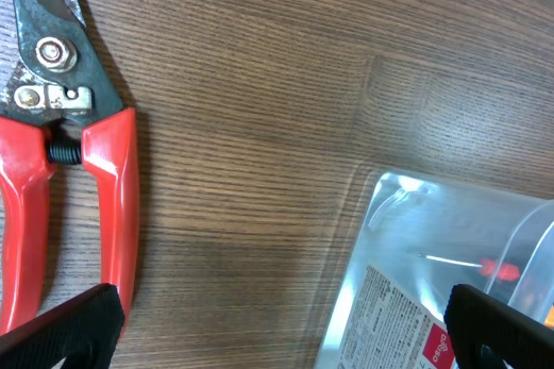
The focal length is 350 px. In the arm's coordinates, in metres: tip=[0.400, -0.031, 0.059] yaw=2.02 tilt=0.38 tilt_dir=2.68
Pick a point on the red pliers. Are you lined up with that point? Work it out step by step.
Red pliers: at (57, 91)
Spot straight below the gripper: (240, 217)
Offset right in the image ≈ -0.065 m
Offset up in the image ≈ 0.056 m
Image right, in the arm's axes = (cos(yaw), sin(yaw)) = (cos(2.02), sin(2.02)) = (-0.434, 0.901)
Image up, in the arm's axes = (-sin(yaw), cos(yaw)) = (-0.901, -0.434)
Move = offset right × image right + offset up × image up = -0.065 × (-0.434, 0.901) + 0.056 × (-0.901, -0.434) = (-0.022, -0.083) m
Target = tip + move = (0.400, -0.031) + (-0.022, -0.083) = (0.378, -0.114) m
Length of the move = √((-0.022)² + (-0.083)²) = 0.086 m
Lined up (within 0.02 m)? 0.086 ≥ 0.02, so no
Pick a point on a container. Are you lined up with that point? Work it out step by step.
Container: at (440, 224)
Spot straight below the gripper: (240, 217)
Offset right in the image ≈ 0.116 m
Offset up in the image ≈ -0.015 m
Image right, in the arm's axes = (cos(yaw), sin(yaw)) = (cos(2.02), sin(2.02)) = (-0.434, 0.901)
Image up, in the arm's axes = (-sin(yaw), cos(yaw)) = (-0.901, -0.434)
Move = offset right × image right + offset up × image up = 0.116 × (-0.434, 0.901) + (-0.015) × (-0.901, -0.434) = (-0.037, 0.111) m
Target = tip + move = (0.400, -0.031) + (-0.037, 0.111) = (0.363, 0.080) m
Length of the move = √((-0.037)² + 0.111²) = 0.117 m
Lined up (within 0.02 m)? 0.117 ≥ 0.02, so no
